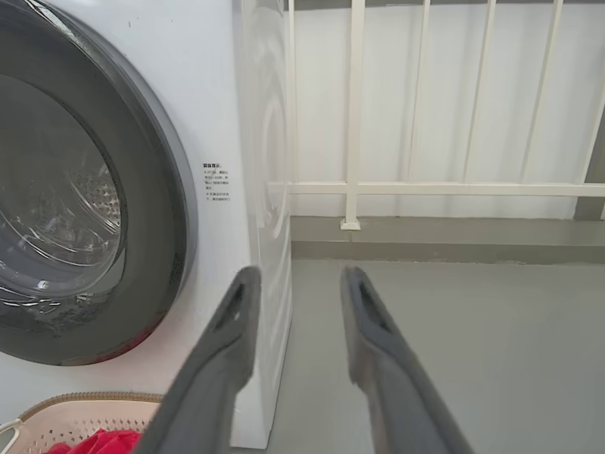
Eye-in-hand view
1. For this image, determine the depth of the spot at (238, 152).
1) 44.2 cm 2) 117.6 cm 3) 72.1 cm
1
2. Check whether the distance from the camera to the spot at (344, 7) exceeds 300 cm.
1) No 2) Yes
1
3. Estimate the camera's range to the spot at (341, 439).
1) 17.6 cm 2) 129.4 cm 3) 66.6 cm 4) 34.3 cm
3
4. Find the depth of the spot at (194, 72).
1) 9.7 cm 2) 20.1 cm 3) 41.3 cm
3
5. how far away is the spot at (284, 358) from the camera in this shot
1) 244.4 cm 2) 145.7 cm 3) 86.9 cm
3
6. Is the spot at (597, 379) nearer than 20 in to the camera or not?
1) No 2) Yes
1
